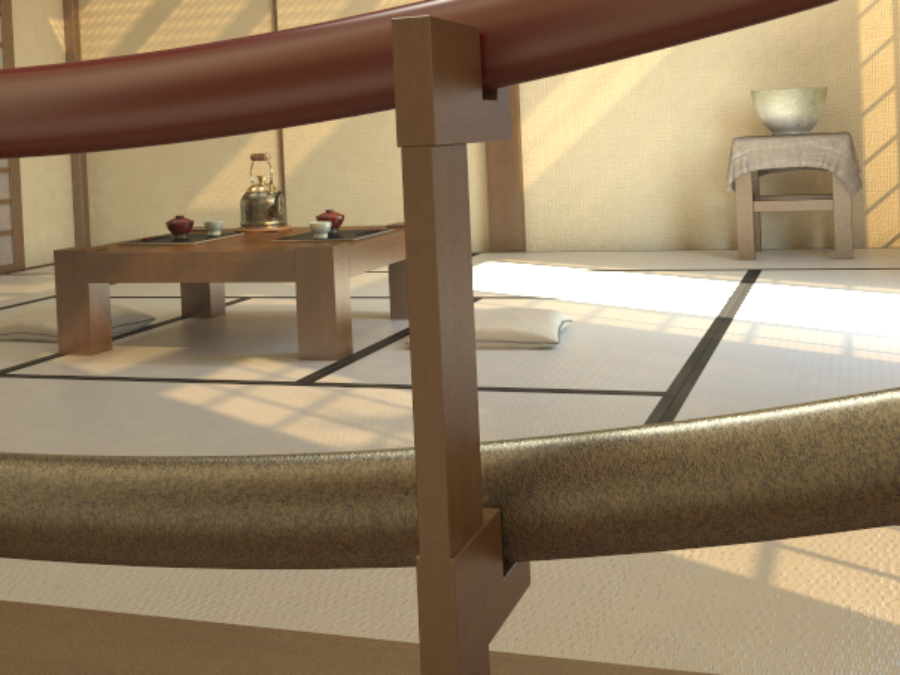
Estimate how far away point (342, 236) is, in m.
4.559
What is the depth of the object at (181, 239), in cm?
474.1
